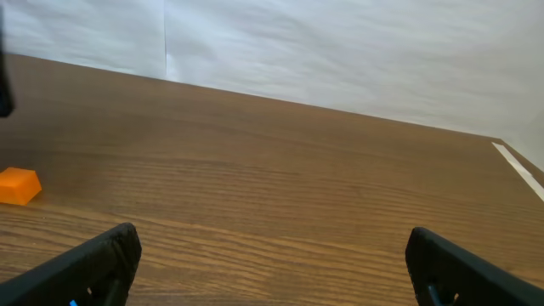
Relative to the hand, does the orange cube fall on the left or right?
Answer:
Left.
What forward distance along the tool axis separates the fingertips from the orange cube? A rough figure will do.
Answer:
13 cm.
